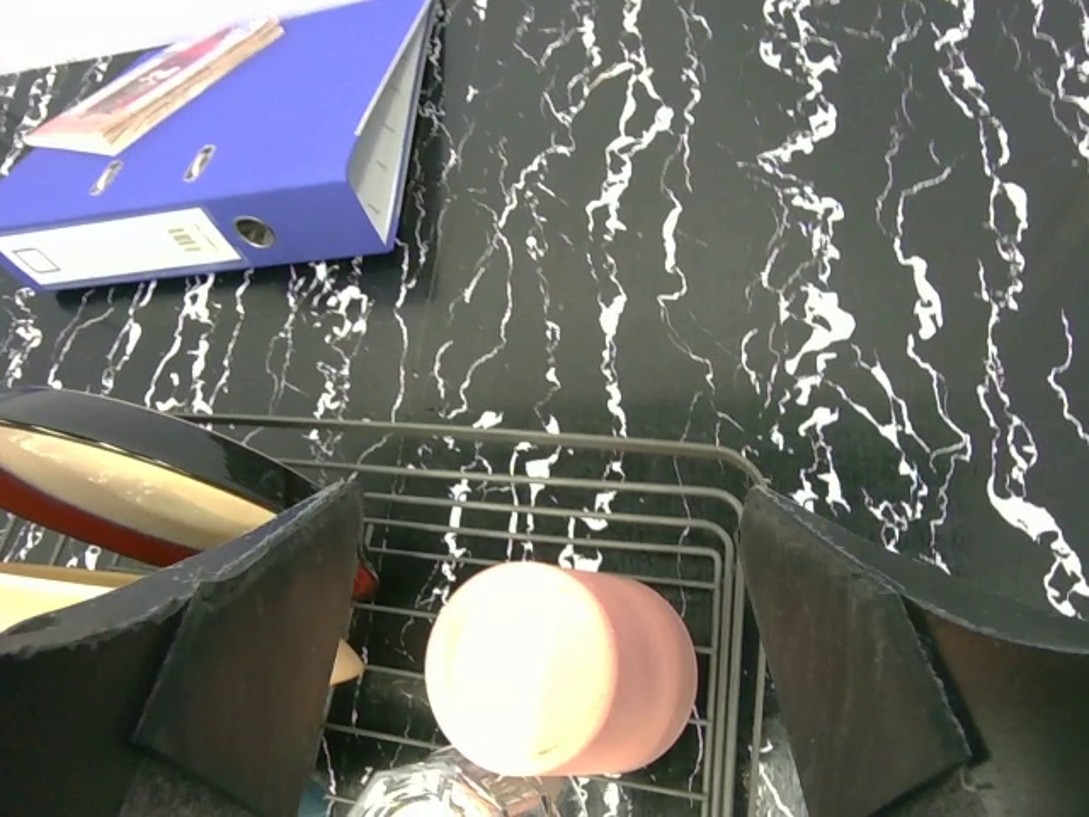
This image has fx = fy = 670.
Grasp planning: width of the salmon-pink cup seen at (562, 671)?
A: 2.3 in
B: 3.5 in
C: 1.5 in
D: 0.9 in
A
Compute the depth of the salmon-pink cup seen at (562, 671) in camera coordinates.
A: 16.0 in
B: 7.5 in
B
